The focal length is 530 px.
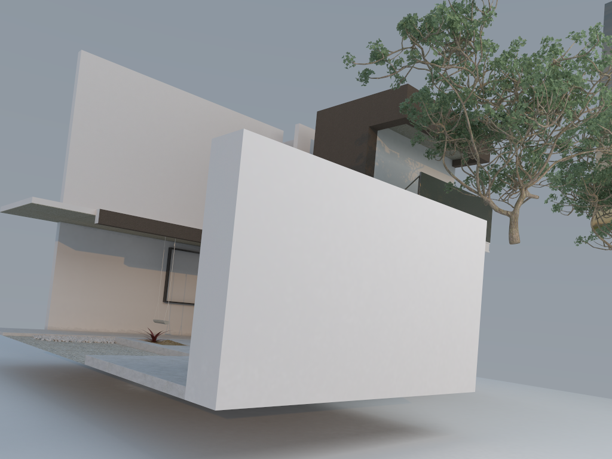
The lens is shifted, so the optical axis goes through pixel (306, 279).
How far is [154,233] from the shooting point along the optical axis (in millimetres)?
10004

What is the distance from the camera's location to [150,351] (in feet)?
28.0

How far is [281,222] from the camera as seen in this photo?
15.6ft

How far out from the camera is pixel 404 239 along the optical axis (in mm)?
6034

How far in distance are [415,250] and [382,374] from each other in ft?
4.94

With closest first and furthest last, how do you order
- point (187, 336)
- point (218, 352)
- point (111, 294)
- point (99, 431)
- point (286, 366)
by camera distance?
point (218, 352), point (286, 366), point (99, 431), point (111, 294), point (187, 336)

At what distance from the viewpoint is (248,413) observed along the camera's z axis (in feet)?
24.6

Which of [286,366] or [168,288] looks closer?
[286,366]

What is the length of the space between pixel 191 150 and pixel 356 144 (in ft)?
13.1

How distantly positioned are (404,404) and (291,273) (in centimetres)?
570

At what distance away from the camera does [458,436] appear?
7253 mm

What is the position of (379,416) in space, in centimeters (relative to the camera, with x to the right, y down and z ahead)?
(114, 213, 819)

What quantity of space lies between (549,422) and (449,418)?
76.7 inches

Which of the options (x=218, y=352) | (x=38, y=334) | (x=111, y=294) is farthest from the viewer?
(x=111, y=294)

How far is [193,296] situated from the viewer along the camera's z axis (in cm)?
1282

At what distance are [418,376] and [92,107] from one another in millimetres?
8956

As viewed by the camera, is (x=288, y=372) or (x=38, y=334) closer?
(x=288, y=372)

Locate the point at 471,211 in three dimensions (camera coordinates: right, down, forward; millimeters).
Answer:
(3958, -1631, 12639)

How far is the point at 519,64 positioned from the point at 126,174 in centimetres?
813

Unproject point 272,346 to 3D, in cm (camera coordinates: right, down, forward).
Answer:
(-30, 60, 471)

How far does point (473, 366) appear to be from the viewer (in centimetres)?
714

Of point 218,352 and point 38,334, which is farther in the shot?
point 38,334

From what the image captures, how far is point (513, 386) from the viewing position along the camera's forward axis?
14455 mm
